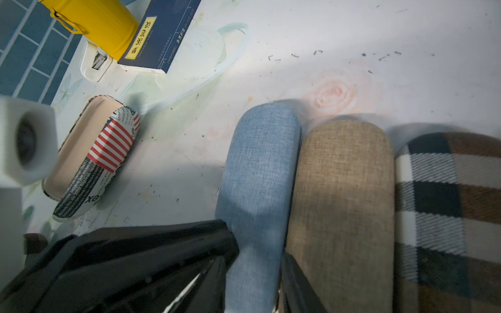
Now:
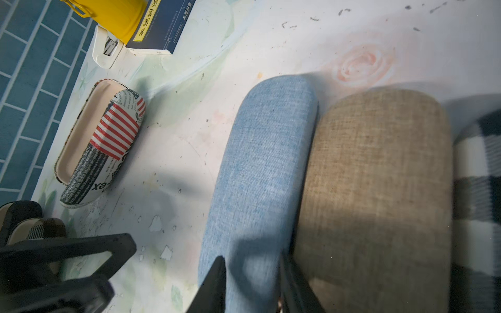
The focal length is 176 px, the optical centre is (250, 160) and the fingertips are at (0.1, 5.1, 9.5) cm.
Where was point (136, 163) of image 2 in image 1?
[131, 176]
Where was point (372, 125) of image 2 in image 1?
[343, 146]
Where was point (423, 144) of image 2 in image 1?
[376, 161]
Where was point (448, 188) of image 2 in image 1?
[391, 192]
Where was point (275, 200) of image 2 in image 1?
[273, 206]
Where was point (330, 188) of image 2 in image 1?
[314, 193]
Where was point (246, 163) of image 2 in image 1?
[246, 177]
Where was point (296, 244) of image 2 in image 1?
[288, 238]
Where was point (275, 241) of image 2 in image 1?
[275, 239]
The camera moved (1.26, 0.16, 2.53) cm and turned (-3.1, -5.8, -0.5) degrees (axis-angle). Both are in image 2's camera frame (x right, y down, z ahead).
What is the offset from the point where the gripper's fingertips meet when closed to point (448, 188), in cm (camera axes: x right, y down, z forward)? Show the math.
Same point in image 1: (391, 192)
Lens distortion: small
Without the rotation = (391, 192) rotated by (3.1, 5.8, 0.5) degrees = (421, 186)
Shift in x = 421 - 448 = -27 px
Pixels from centre = 421 - 250 = 171 px
Depth = (focal length * move right - pixels from centre * move ahead) / shift = (176 * 1.26 - 171 * 2.53) / (-27) = (221.76 - 432.63) / (-27) = -210.87 / (-27) = 7.8 cm
Right of the camera = (x - centre x) * depth / focal length = (448 - 250) * 7.8 / 176 = 8.8 cm
Down from the camera = (y - centre y) * depth / focal length = (188 - 160) * 7.8 / 176 = 1.2 cm
Offset = (right, down, depth) - fingertips = (8.8, 1.2, 7.8) - (0.1, 5.1, 9.5) = (8.7, -3.9, -1.7) cm
Between the fingers? no
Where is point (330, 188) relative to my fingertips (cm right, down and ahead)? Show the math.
Same point in image 1: (314, 193)
Lens distortion: small
Without the rotation = (314, 193) rotated by (3.1, 5.8, 0.5) degrees = (334, 185)
Shift in x = 334 - 330 = 4 px, too small to triangulate
Depth by eye: about 9.4 cm
Right of the camera = (x - centre x) * depth / focal length = (330 - 250) * 9.4 / 176 = 4.3 cm
Down from the camera = (y - centre y) * depth / focal length = (188 - 160) * 9.4 / 176 = 1.5 cm
Offset = (right, down, depth) - fingertips = (4.3, 1.5, 9.4) - (0.1, 5.1, 9.5) = (4.2, -3.6, -0.1) cm
Between the fingers? no
